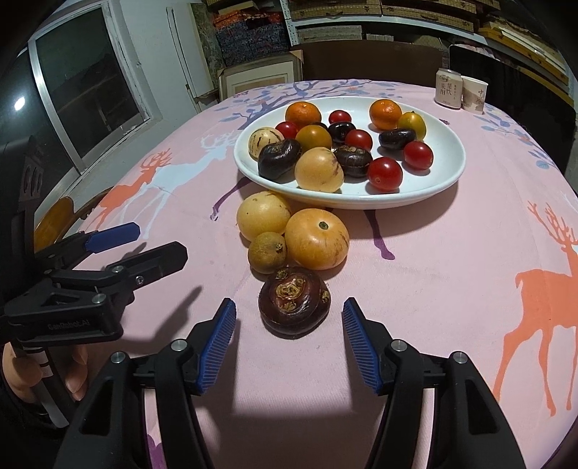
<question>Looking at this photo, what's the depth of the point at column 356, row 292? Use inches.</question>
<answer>It's 5.4 in away.</answer>
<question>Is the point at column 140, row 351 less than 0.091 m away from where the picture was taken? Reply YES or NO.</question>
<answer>NO</answer>
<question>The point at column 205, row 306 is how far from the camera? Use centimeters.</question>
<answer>Somewhere near 15.0 cm.</answer>
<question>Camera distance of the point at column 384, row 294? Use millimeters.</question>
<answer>Estimated at 131 mm.</answer>
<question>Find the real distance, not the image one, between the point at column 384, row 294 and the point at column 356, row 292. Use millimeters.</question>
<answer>Straight line: 19 mm.</answer>
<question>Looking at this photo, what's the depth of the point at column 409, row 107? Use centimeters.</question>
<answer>I'd estimate 23.9 cm.</answer>
